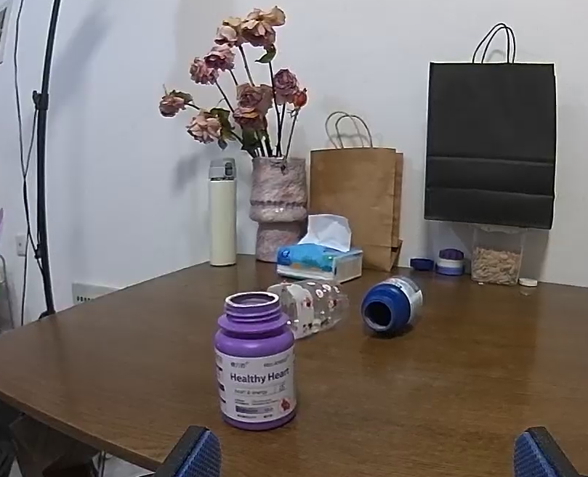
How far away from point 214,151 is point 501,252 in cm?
76.1

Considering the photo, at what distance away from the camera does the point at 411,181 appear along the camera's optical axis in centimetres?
96.0

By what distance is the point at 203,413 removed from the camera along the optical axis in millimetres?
348

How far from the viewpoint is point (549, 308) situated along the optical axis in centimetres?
65.1

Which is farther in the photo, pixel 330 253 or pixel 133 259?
pixel 133 259

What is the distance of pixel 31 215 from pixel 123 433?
1.598 meters

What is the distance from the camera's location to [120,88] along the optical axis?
51.22 inches

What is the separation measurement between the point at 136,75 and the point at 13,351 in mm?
1026

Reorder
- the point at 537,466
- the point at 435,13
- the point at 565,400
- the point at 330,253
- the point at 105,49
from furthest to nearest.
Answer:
the point at 105,49 → the point at 435,13 → the point at 330,253 → the point at 565,400 → the point at 537,466

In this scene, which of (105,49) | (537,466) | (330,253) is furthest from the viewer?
(105,49)

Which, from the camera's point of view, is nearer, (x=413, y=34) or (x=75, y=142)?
(x=413, y=34)

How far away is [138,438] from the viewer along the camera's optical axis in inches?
12.07

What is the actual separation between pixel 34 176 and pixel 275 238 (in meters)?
1.166

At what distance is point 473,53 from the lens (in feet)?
2.834

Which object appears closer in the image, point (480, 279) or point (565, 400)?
point (565, 400)

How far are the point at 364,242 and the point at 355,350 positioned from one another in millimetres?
477

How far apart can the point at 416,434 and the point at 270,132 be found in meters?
0.768

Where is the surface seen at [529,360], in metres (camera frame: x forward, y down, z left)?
(0.441, 0.134, -0.265)

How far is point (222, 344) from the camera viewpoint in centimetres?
32.4

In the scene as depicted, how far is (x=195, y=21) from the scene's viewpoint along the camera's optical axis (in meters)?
1.159

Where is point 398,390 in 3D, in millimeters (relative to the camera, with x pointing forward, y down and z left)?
(385, 139, -95)

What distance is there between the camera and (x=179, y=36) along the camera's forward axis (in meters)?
1.185

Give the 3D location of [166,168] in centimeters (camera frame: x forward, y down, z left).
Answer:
(124.7, -20.6, 37.0)
